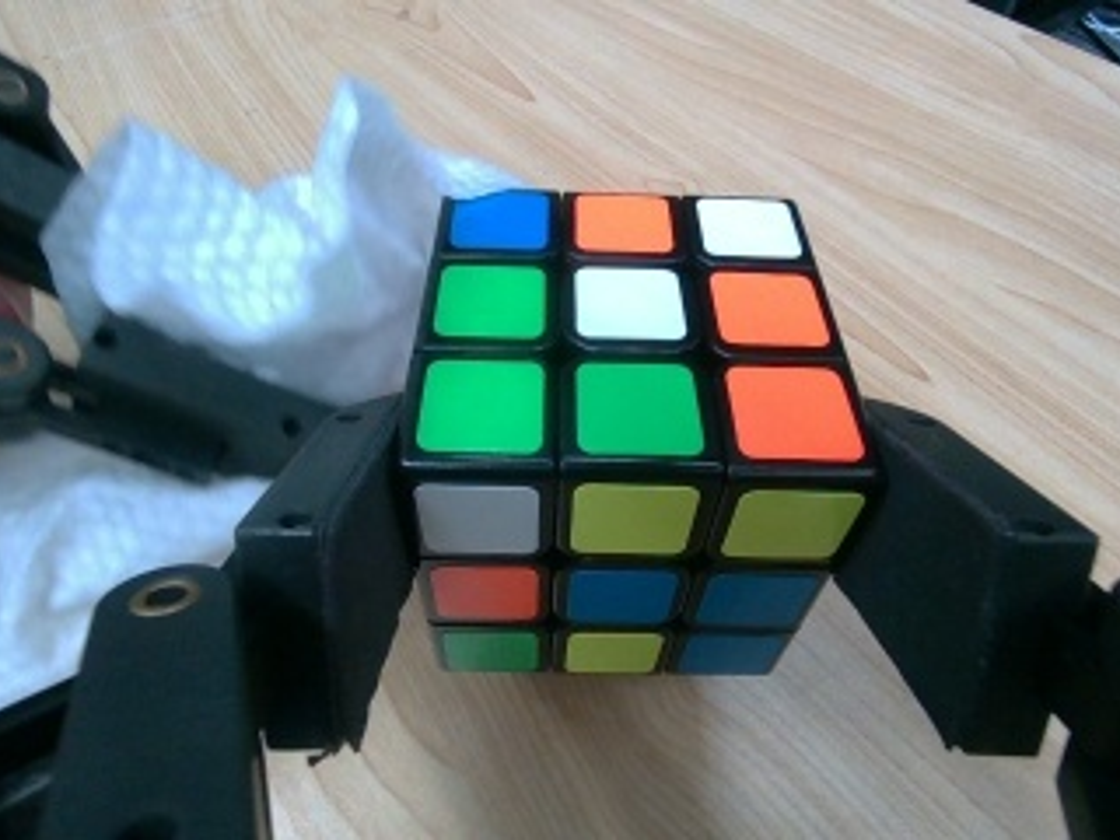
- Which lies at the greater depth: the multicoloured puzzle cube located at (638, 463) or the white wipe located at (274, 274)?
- The white wipe
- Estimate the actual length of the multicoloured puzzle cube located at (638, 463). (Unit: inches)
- 2.6 inches
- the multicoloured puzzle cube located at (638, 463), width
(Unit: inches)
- 1.9 inches
